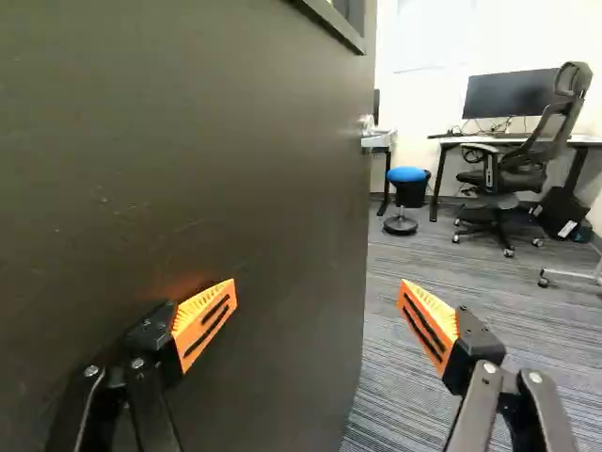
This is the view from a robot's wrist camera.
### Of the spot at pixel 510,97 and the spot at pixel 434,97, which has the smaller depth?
spot at pixel 510,97

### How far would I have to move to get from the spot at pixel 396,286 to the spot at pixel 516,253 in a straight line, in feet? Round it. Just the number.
3

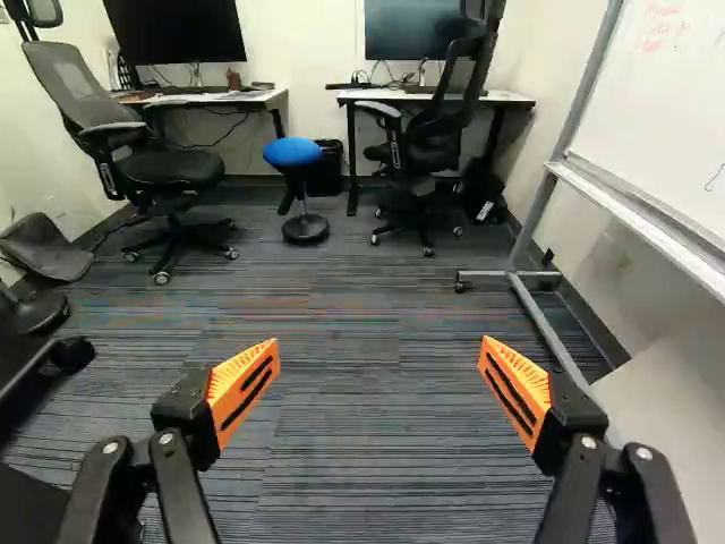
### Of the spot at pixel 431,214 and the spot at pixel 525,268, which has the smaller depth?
spot at pixel 525,268

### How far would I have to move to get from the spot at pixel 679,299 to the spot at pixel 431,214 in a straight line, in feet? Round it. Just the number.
5

